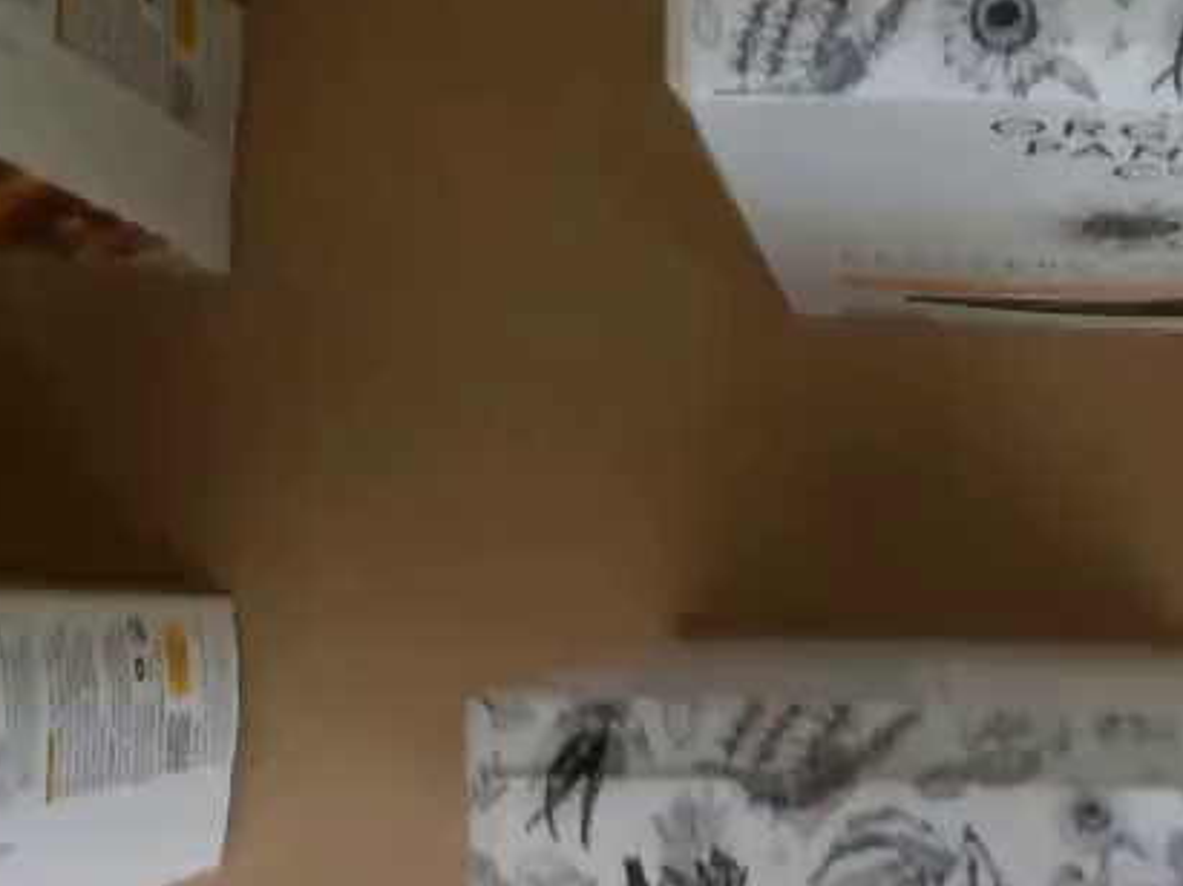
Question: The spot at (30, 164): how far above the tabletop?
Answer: 9.2 cm

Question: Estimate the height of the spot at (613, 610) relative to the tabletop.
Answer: 0.0 cm

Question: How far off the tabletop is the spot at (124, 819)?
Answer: 5.6 cm

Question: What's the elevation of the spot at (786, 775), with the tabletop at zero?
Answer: 18.5 cm

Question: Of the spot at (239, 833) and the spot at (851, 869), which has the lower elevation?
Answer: The spot at (239, 833)

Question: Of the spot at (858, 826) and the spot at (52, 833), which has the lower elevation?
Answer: The spot at (52, 833)

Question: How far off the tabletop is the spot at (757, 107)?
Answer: 17.7 cm

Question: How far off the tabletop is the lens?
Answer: 37.2 cm

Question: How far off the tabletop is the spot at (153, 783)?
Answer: 4.6 cm

